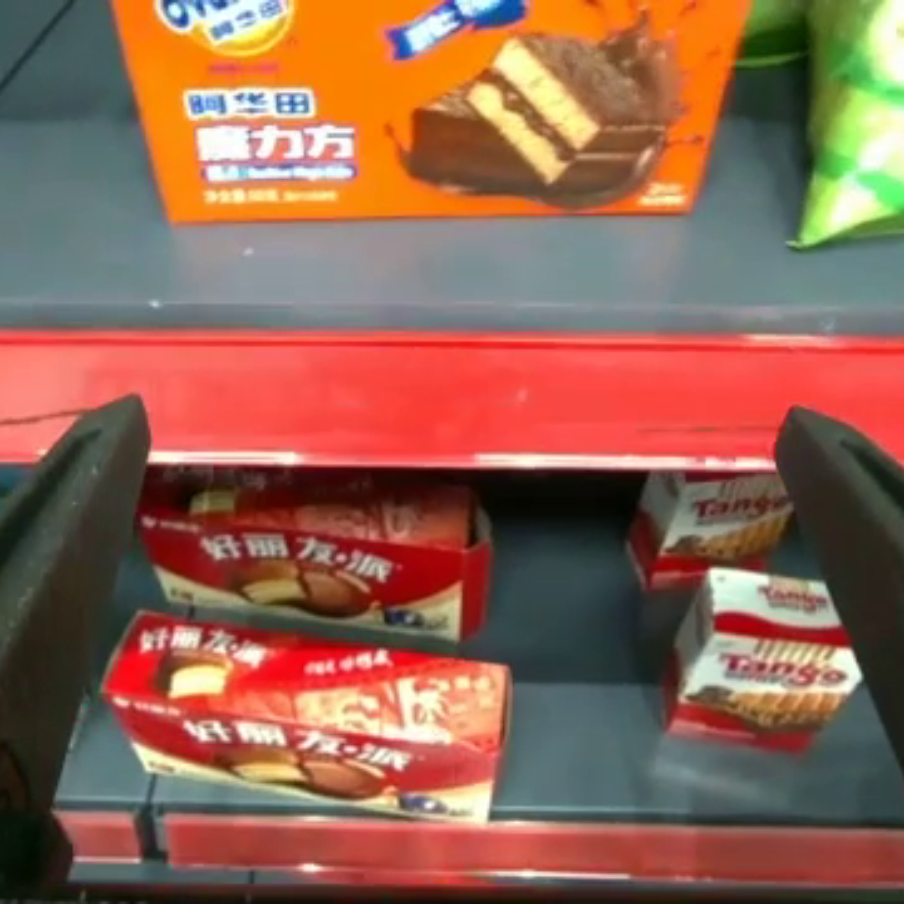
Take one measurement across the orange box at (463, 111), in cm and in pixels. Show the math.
True size ≈ 17.9 cm
Edges: (139, 111), (719, 111)
Size in pixels = 719 - 139 = 580 px
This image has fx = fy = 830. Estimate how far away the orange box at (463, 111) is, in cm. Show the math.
Depth = focal length × true size / size in pixels = 830 × 17.9 / 580 = 25.6 cm
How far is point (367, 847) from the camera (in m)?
0.560
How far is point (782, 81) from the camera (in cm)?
34.5
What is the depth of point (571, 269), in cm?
26.0
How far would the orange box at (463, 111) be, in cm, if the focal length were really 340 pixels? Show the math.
Depth = focal length × true size / size in pixels = 340 × 17.9 / 580 = 10.5 cm
